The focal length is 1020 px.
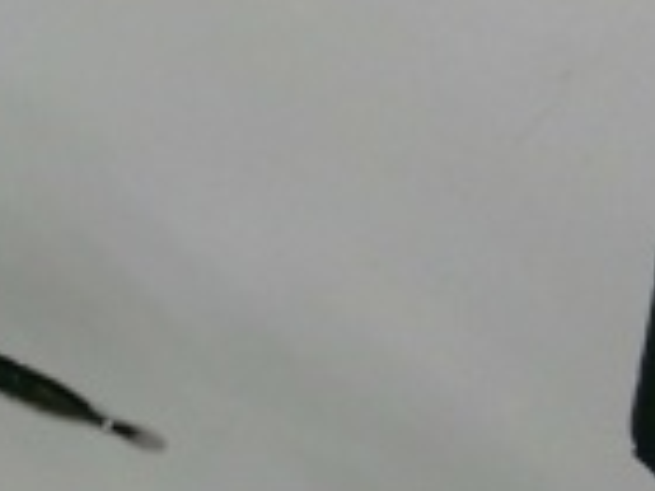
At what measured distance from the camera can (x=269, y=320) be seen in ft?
1.078

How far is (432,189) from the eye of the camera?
368 millimetres

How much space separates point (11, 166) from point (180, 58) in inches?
3.45

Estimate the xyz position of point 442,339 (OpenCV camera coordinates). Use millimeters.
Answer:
(34, 29, 325)

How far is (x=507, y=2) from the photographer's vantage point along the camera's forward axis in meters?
0.443

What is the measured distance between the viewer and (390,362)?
1.044 feet

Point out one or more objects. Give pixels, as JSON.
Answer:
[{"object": "rod", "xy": [16, 381]}]

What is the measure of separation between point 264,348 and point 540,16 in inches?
7.93

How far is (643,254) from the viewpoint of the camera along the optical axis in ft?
1.141

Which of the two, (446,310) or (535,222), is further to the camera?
(535,222)

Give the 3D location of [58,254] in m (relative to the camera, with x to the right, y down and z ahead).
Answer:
(-0.094, 0.003, 0.346)

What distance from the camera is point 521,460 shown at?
0.974ft

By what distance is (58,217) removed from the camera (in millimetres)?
358

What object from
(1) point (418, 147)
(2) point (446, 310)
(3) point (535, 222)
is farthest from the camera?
(1) point (418, 147)

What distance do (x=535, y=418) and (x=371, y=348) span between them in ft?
0.169

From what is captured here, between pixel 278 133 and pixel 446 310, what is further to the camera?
pixel 278 133

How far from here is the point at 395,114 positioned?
15.54 inches

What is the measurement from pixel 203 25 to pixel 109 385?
18.6 centimetres
